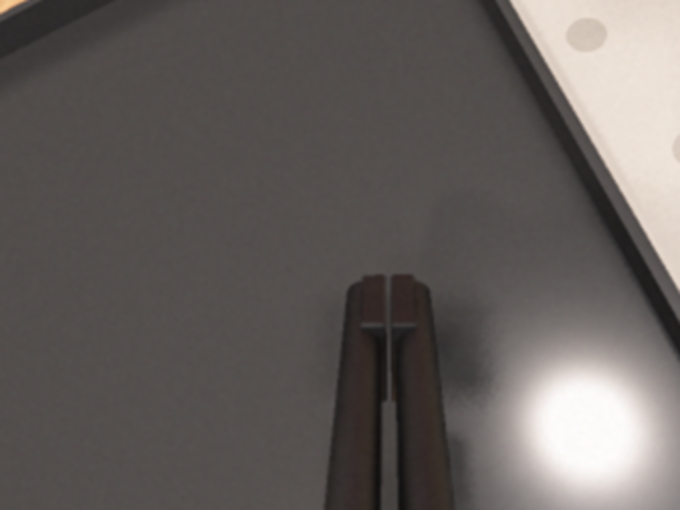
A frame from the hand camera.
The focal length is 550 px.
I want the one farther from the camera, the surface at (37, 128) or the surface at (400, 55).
My answer is the surface at (37, 128).
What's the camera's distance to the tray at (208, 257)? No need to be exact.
About 22cm from the camera.
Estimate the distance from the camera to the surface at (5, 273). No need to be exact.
Approximately 24cm.
